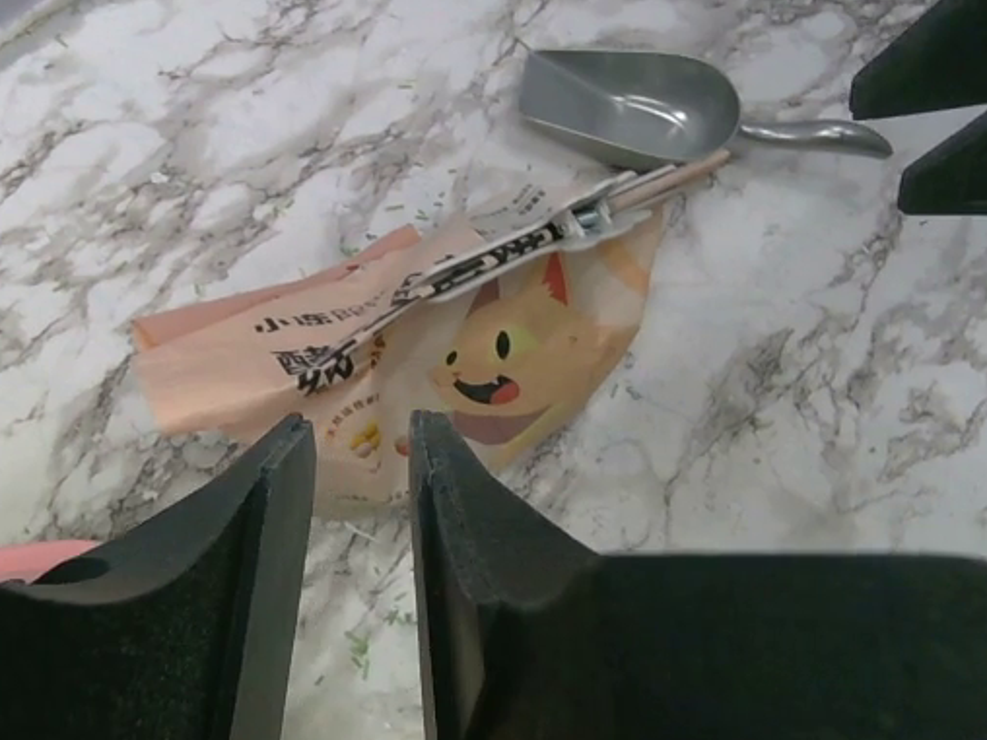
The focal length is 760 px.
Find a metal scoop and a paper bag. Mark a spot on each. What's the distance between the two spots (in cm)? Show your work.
Metal scoop: pixel (644, 109), depth ≈ 51.7 cm
Paper bag: pixel (510, 356), depth ≈ 34.7 cm
Offset in the image plane ≈ 20.0 cm
Depth offset = 51.7 - 34.7 = 17.0 cm
Straight-line distance = √(offset in the image plane² + depth offset²) = √(20.0² + 17.0²) = 26.2 cm
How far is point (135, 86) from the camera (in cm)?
52.1
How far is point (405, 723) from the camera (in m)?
0.392
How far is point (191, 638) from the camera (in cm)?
6.3
